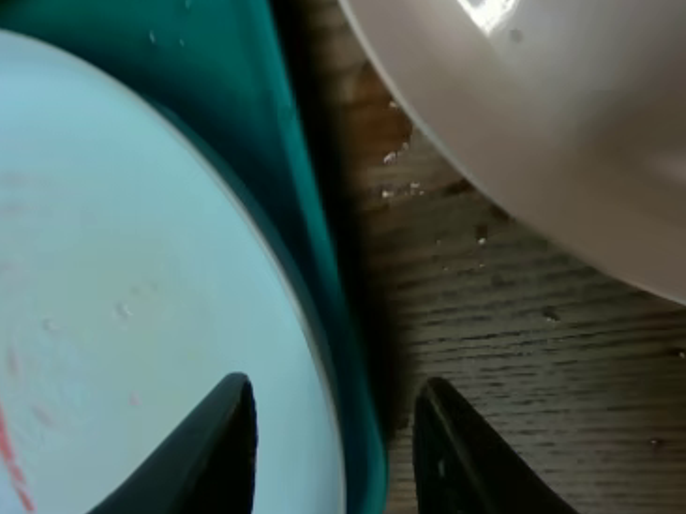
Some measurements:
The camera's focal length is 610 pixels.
How far does the plate at (30,278) lie from the point of view of this shot? Answer in mm. Number only.
165

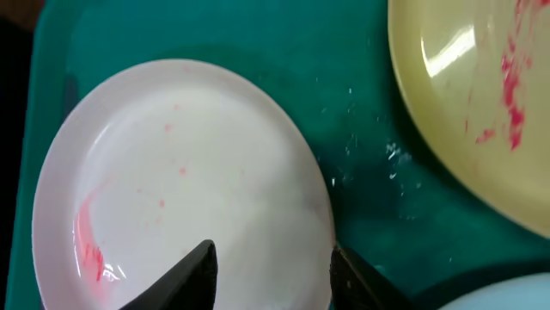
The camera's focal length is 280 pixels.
How far does the plate at (180,167) lie from the point of view of this shot? Answer in mm. Number only.
169

